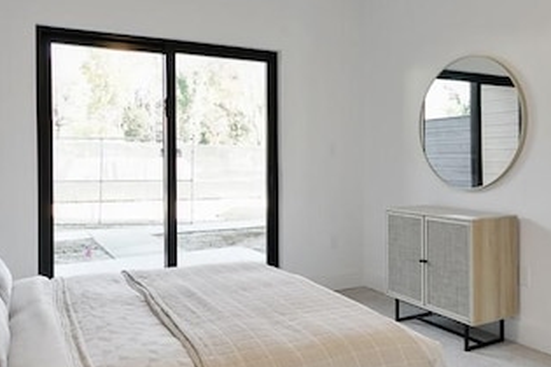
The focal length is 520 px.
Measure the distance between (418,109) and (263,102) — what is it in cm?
131

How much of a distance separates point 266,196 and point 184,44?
142 cm

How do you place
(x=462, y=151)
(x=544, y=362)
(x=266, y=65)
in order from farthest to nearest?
(x=266, y=65)
(x=462, y=151)
(x=544, y=362)

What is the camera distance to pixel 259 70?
4.41 meters

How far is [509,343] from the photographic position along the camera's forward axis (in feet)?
10.7

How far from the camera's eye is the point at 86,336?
5.42ft

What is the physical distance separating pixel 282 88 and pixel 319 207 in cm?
109

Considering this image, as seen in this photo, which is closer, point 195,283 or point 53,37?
point 195,283

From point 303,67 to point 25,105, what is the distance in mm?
2185

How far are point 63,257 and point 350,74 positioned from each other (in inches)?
111

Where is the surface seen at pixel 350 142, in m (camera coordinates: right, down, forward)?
(0.69, -0.38, 4.71)

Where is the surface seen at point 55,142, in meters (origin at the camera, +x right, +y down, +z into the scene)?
(-1.53, -0.30, 3.71)

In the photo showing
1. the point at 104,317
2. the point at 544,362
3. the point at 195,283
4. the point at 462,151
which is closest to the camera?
the point at 104,317

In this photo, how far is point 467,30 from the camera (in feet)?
11.7

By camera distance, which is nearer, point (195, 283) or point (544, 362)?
point (195, 283)

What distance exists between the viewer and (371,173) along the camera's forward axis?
4.63 metres

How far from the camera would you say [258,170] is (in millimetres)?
4443

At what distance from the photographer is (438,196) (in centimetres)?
386

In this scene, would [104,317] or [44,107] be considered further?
[44,107]

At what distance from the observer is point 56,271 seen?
12.4 feet

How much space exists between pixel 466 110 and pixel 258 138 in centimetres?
172

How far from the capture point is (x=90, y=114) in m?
3.81

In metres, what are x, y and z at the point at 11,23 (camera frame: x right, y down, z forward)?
(-1.72, -1.05, 3.46)
